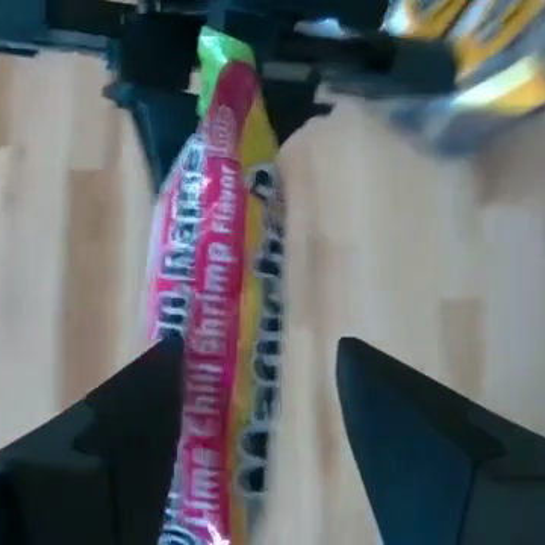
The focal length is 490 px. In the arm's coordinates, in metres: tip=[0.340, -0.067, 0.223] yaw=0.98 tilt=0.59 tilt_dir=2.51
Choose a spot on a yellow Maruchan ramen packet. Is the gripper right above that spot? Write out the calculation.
Yellow Maruchan ramen packet: pixel (217, 218)
Going straight down, the gripper lands at: (264, 364)
Error right in the picture ~ -0.012 m
Error up in the picture ~ 0.034 m
Picture right, in the arm's axes = (cos(yaw), sin(yaw)) = (cos(0.98), sin(0.98)) = (0.557, 0.830)
Picture up, in the arm's axes = (-sin(yaw), cos(yaw)) = (-0.830, 0.557)
Move = error right * picture right + error up * picture up = -0.012 * (0.557, 0.830) + 0.034 * (-0.830, 0.557) = (-0.035, 0.009) m
New position = tip + move = (0.340, -0.067) + (-0.035, 0.009) = (0.305, -0.058) m
Length of the move = sqrt((-0.035)**2 + 0.009**2) = 0.036 m
Lined up (within 0.02 m)? 0.036 >= 0.02, so no
